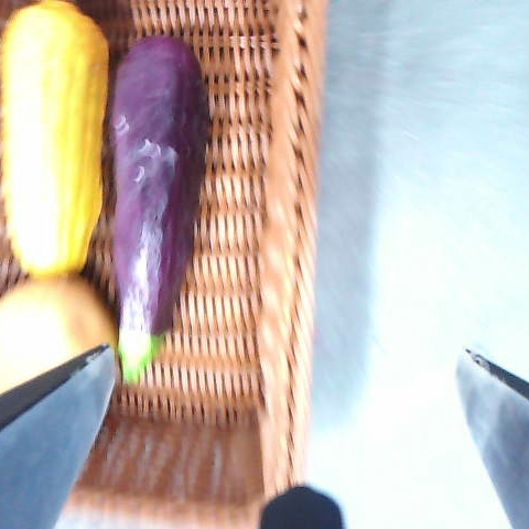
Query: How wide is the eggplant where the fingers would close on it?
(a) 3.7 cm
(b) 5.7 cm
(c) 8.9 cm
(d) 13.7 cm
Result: a
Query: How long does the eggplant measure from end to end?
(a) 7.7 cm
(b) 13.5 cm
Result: b
